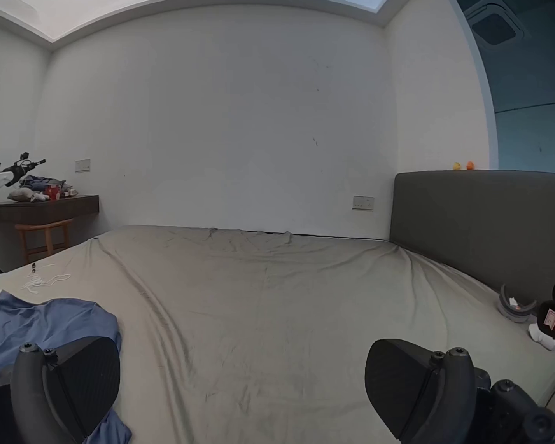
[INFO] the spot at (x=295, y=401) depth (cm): 27
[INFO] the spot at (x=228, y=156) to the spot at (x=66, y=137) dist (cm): 145
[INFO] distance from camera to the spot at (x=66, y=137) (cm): 117
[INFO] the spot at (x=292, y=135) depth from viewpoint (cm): 141
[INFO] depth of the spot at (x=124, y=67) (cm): 117
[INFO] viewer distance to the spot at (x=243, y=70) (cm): 131
